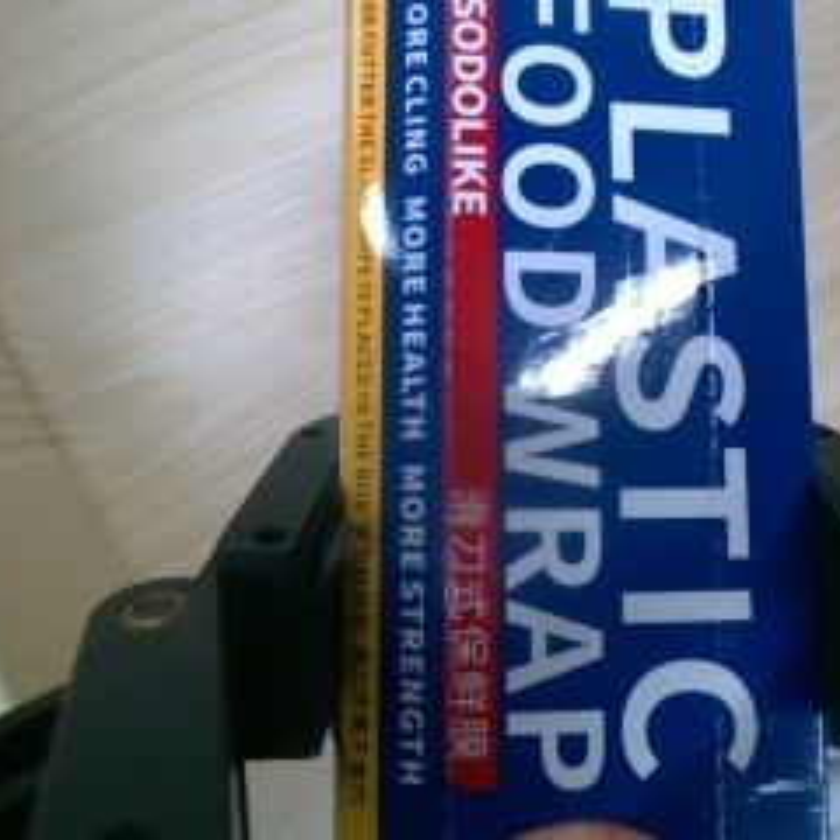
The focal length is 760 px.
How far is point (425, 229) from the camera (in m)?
0.087
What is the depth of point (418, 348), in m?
0.086
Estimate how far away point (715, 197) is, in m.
0.090
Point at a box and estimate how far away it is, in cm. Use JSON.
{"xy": [579, 467], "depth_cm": 8.5}
